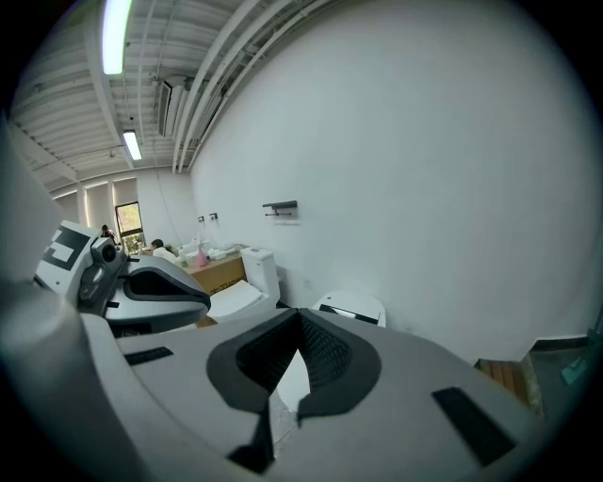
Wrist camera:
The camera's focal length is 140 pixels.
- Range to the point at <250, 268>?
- 4.0 feet
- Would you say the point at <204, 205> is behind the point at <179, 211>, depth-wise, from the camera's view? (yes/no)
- no
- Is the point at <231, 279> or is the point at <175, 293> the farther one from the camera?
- the point at <231, 279>
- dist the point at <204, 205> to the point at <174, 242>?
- 6.2 feet
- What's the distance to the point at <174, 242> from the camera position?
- 11.2 feet
